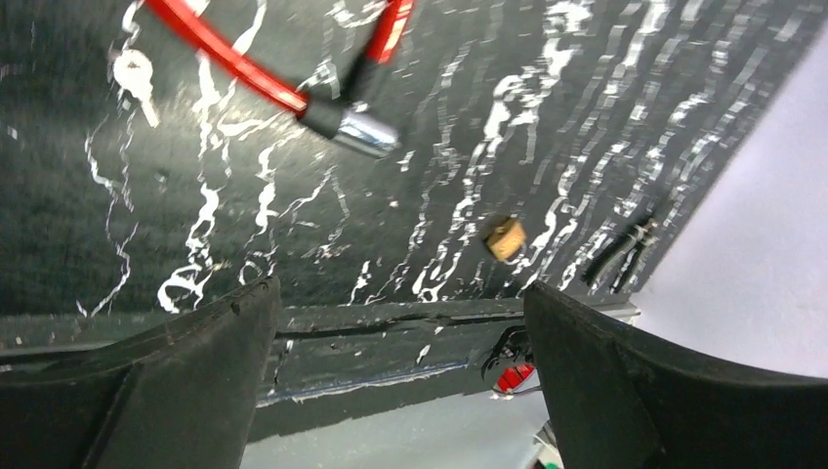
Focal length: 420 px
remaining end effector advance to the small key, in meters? About 0.102 metres.
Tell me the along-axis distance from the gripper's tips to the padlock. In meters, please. About 0.178 metres.
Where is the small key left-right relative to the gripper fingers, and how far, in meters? 0.125 metres to the left.
